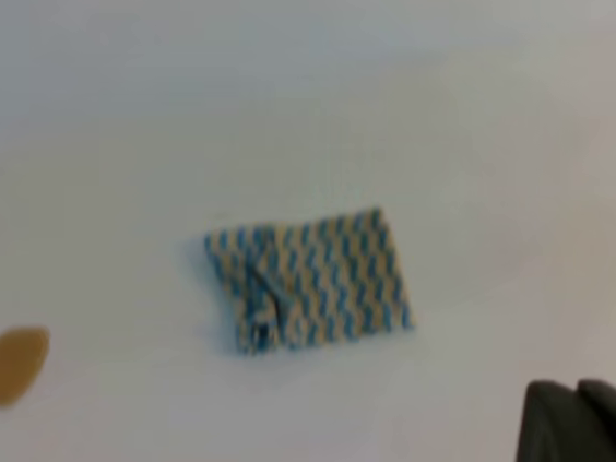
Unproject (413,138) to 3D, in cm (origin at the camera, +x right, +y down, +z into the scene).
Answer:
(8.4, -7.4, 53.3)

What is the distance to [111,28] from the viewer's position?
581mm

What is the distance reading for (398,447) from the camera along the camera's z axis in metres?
0.391

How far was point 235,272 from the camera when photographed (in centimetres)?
46.6

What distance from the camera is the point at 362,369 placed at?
421 mm

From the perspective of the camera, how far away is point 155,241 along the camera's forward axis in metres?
0.497

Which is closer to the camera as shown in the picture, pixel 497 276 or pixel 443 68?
pixel 497 276

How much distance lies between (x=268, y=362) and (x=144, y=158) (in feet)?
0.718

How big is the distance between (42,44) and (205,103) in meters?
0.150

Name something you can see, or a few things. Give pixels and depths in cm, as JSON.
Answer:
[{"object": "table", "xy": [484, 107], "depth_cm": 54.4}, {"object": "rag", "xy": [309, 280], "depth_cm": 46.2}]

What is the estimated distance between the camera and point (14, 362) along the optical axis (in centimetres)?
44.6

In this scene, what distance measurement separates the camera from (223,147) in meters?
0.550

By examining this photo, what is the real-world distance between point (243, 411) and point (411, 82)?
1.030ft

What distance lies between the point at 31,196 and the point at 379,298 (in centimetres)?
29.5

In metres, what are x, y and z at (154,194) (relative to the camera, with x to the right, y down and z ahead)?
(-0.121, -0.028, 0.525)

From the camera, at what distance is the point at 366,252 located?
0.470 meters

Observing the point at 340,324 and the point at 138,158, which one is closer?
the point at 340,324
